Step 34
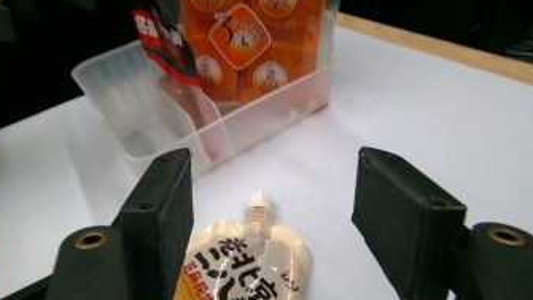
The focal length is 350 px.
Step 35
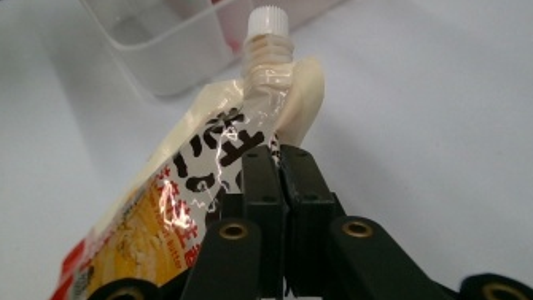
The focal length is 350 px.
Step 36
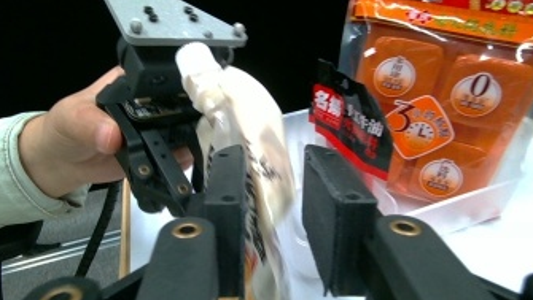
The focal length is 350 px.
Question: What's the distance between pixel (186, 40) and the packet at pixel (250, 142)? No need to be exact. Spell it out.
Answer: Seventy-seven millimetres

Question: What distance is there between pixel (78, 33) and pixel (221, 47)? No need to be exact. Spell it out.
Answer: Eight hundred millimetres

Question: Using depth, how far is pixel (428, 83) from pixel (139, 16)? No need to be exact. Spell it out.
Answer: Two hundred fifty-four millimetres

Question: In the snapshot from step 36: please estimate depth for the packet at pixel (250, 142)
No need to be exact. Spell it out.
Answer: One hundred thirty-two millimetres

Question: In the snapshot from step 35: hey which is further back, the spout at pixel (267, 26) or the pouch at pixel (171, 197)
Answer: The spout

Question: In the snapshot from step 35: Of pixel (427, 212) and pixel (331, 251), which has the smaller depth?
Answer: Pixel (331, 251)

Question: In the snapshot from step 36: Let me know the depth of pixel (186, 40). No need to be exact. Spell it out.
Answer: One hundred seventy-six millimetres

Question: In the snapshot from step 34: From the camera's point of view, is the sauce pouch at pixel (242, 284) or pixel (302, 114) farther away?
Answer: Pixel (302, 114)

